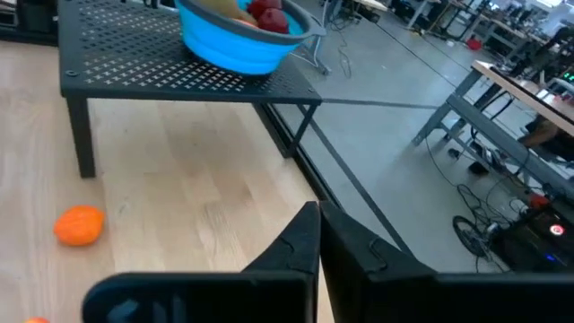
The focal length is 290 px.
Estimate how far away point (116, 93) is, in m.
0.29
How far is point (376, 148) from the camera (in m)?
2.39
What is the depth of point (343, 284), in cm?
7.2
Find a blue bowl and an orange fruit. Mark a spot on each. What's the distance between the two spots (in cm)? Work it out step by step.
Blue bowl: at (244, 48), depth ≈ 34.3 cm
Orange fruit: at (78, 225), depth ≈ 29.3 cm
Gap across the image ≈ 25.7 cm
Depth gap = 34.3 - 29.3 = 5.0 cm
Straight-line distance = √(gap across the image² + depth gap²) = √(25.7² + 5.0²) = 26.2 cm
